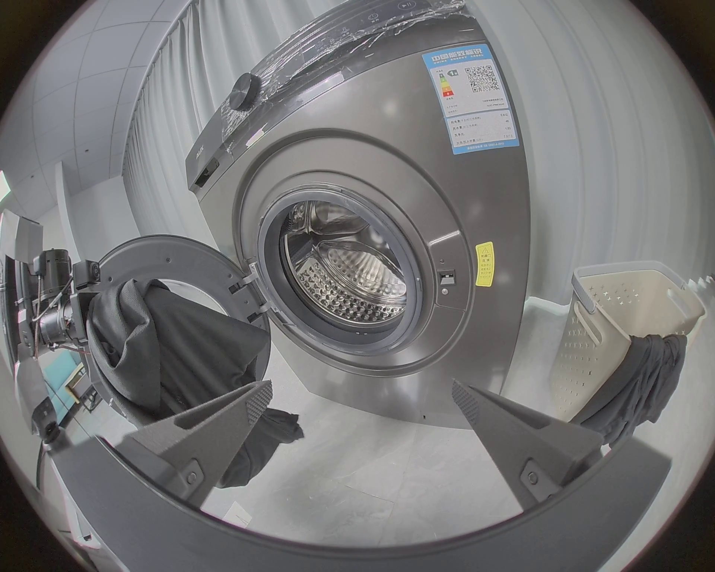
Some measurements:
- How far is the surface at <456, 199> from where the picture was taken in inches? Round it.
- Roughly 7 inches from the viewpoint.
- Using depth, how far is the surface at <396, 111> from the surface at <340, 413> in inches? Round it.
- Close to 29 inches.
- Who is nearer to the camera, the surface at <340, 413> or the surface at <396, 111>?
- It's the surface at <396, 111>.
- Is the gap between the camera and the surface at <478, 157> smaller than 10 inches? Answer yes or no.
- Yes.
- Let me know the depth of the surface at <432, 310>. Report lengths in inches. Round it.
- It's roughly 11 inches from the lens.
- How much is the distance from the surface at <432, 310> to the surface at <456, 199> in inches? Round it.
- Best guess: 6 inches.
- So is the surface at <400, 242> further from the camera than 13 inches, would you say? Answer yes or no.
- No.
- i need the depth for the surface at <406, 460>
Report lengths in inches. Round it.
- It's 15 inches away.
